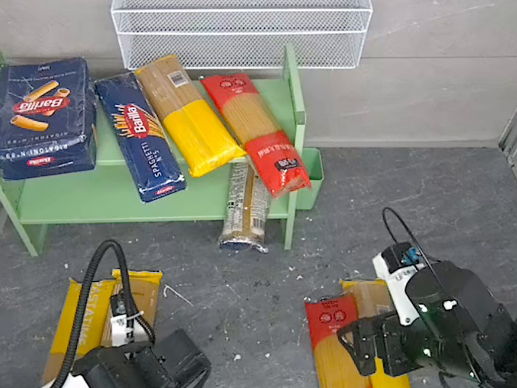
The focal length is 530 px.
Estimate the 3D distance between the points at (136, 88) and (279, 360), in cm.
52.4
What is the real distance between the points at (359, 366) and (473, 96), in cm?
77.5
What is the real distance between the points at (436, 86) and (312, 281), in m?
0.507
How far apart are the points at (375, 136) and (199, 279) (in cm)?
56.2
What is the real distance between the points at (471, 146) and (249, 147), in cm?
69.5
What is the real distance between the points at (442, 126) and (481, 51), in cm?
20.7
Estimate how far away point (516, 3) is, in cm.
99.8
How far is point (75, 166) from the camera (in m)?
0.800
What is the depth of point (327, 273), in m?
1.018
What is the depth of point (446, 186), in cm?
116.1
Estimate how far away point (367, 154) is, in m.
1.213
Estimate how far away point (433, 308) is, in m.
0.517
